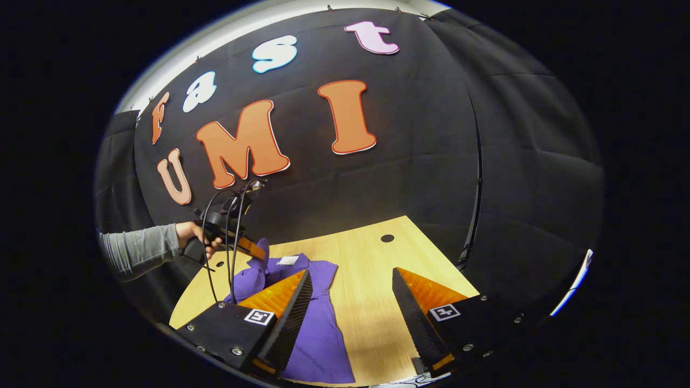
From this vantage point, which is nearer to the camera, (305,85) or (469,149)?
(305,85)

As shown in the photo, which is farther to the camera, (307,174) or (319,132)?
(307,174)

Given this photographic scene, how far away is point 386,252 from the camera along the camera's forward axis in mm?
573

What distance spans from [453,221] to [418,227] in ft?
0.62

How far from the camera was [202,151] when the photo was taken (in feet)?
1.57

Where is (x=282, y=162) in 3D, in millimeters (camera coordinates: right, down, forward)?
(-222, -144, 557)

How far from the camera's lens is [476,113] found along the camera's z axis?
47.3 centimetres

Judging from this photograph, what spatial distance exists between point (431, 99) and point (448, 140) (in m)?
0.20

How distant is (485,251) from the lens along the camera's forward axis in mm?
683

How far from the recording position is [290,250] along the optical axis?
2.348ft

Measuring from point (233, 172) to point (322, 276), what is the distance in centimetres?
52.8

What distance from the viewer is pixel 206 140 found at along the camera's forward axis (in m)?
0.46

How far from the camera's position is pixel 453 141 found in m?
0.57

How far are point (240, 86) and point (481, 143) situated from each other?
976 mm

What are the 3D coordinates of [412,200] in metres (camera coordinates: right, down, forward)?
(0.290, 0.006, 0.733)

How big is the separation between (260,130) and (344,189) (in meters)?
0.40

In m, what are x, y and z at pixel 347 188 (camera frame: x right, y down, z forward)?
(0.003, -0.046, 0.662)

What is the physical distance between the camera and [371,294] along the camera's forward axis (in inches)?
15.58

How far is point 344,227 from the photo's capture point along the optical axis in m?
0.78

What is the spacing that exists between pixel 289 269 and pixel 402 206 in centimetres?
55.9

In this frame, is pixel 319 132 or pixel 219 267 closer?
pixel 319 132
